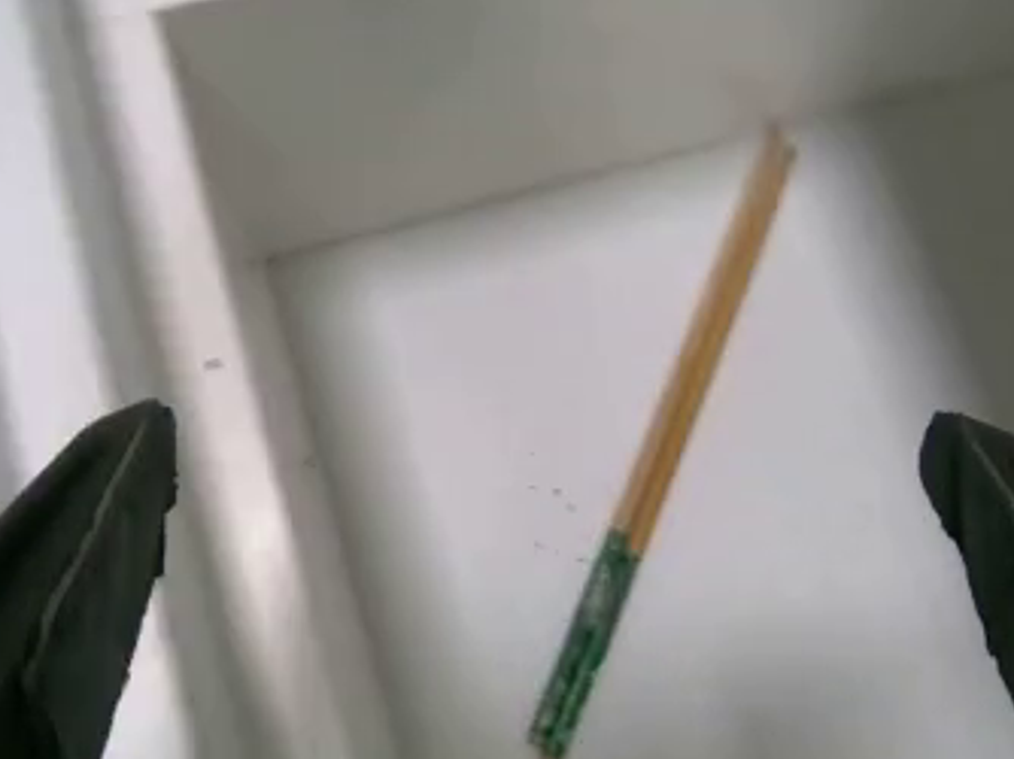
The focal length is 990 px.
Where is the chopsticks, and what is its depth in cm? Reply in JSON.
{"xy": [663, 450], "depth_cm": 34.6}
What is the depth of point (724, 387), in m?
0.35
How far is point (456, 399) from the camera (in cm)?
35.0
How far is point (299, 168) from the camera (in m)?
0.30
